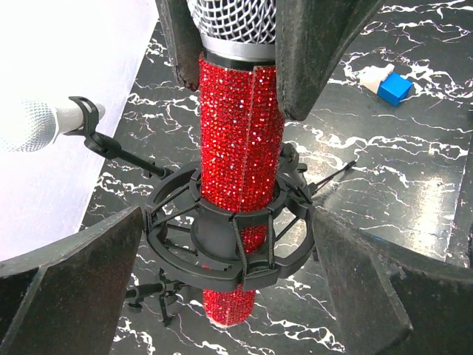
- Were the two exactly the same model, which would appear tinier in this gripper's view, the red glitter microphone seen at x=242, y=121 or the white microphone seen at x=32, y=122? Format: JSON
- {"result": "the white microphone"}
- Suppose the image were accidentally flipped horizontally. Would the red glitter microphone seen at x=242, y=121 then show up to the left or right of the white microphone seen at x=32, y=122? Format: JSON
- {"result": "left"}
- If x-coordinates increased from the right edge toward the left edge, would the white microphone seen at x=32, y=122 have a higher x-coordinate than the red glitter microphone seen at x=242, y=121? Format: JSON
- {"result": "yes"}
